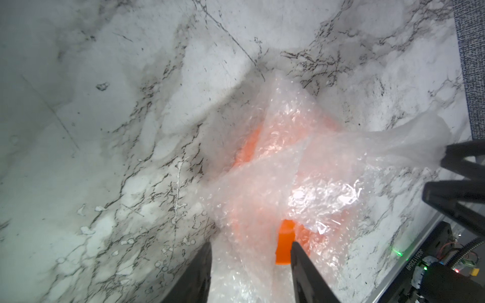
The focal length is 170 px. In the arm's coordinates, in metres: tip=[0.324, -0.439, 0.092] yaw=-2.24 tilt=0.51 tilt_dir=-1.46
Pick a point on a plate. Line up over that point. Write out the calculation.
Plate: pixel (284, 244)
Spot straight below the gripper: (218, 200)
Gap right in the image ≈ 0.055 m
Gap up in the image ≈ -0.038 m
Image right, in the arm's axes = (cos(yaw), sin(yaw)) = (cos(-2.24), sin(-2.24)) = (-0.620, -0.784)
Image up, in the arm's axes = (-sin(yaw), cos(yaw)) = (0.784, -0.620)
Move = gap right * image right + gap up * image up = 0.055 * (-0.620, -0.784) + (-0.038) * (0.784, -0.620) = (-0.064, -0.020) m
New position = tip + move = (0.324, -0.439) + (-0.064, -0.020) = (0.260, -0.459) m
Distance to move = sqrt((-0.064)^2 + (-0.020)^2) = 0.067 m
Lined up already (within 0.02 m)? 0.067 >= 0.02, so no
